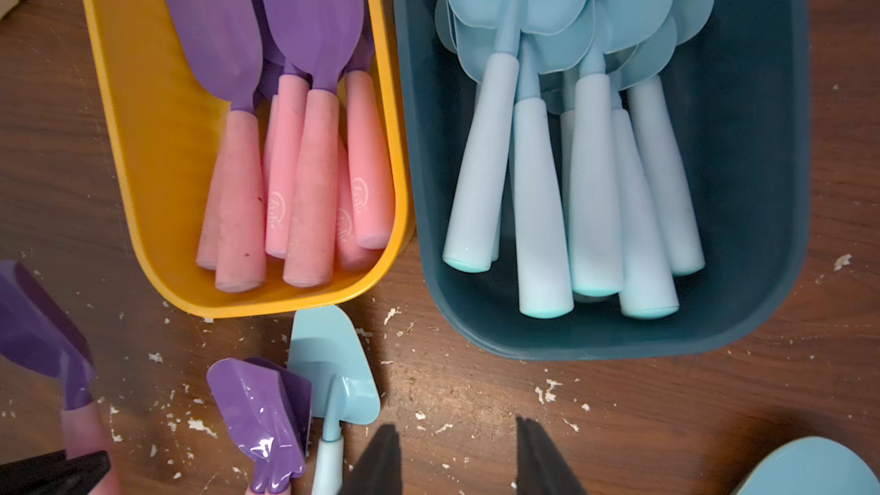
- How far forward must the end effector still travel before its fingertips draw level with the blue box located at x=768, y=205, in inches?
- Looks like 3.4 inches.
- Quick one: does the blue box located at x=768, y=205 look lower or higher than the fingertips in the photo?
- In the photo, the blue box located at x=768, y=205 appears higher than the fingertips.
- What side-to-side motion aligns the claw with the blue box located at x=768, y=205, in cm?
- About 15.1 centimeters right, I think.
